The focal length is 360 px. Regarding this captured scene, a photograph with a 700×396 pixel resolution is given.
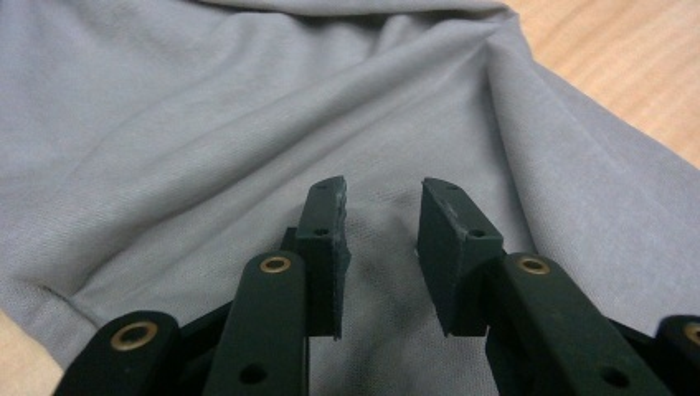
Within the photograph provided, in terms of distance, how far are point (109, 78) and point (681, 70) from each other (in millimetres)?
256

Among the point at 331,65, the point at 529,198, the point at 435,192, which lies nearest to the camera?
the point at 435,192

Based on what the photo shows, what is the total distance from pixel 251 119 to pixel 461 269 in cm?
8.3

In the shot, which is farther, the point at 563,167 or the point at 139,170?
the point at 563,167

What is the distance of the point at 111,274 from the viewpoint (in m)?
0.100

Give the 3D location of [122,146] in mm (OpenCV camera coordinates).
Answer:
(-74, -17, 116)

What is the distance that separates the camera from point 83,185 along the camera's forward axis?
10.4cm

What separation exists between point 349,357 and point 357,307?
0.050 feet

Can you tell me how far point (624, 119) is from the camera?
0.152 metres

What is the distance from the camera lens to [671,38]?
17.6 cm

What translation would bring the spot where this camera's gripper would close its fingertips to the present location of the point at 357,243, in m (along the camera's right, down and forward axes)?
(-0.007, 0.007, -0.002)

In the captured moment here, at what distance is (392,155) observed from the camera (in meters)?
0.129

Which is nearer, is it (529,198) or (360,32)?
(529,198)

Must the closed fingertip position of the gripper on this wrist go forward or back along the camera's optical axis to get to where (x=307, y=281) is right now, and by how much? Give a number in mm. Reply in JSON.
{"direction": "back", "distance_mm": 43}

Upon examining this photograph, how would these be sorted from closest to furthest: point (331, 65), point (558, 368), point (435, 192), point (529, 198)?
point (558, 368) → point (435, 192) → point (529, 198) → point (331, 65)

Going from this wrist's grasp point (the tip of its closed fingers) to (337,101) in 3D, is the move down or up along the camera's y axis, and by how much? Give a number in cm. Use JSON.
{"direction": "up", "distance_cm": 4.3}

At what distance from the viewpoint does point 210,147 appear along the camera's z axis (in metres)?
0.111

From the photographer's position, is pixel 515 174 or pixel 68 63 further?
pixel 68 63

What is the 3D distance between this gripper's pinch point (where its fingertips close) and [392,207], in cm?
0.9

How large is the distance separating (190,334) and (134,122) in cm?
9.0

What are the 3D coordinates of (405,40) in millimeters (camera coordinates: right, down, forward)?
(25, -71, 162)

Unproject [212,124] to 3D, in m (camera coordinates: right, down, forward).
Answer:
(-0.048, -0.026, 0.125)

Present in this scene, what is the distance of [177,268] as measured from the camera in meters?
0.101

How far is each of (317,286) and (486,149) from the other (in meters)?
0.094

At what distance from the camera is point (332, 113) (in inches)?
5.20

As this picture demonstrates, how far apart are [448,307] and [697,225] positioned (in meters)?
0.127

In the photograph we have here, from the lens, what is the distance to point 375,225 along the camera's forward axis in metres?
0.115
